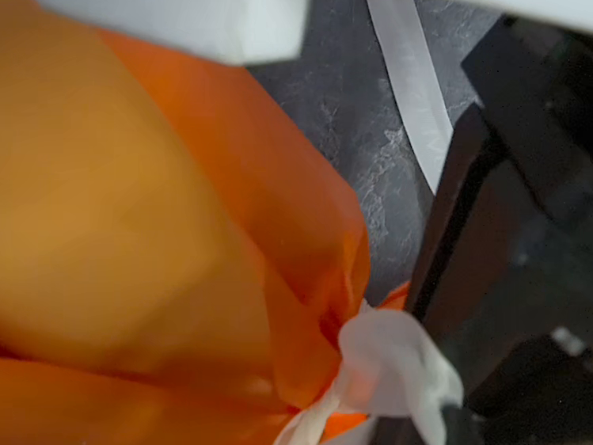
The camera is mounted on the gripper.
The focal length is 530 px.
The z-distance from the camera to the point at column 481, row 426 is 115 mm.
distance from the point at column 478, row 186 to the point at column 412, row 119 is roughly 161 mm
The depth of the point at column 528, row 292 is 74 mm.
From the point at column 528, row 292 to the point at column 353, row 74 it is 194 mm.
From the look of it, the point at column 478, row 186 is 98 mm from the camera.
When the point at column 581, row 194 and the point at column 353, row 74 are compared by distance to the camera, the closer is the point at column 581, row 194.
The depth of the point at column 412, row 119 is 252 mm.
Seen from the camera, the point at column 446, row 339 lies at a depth of 93 mm.
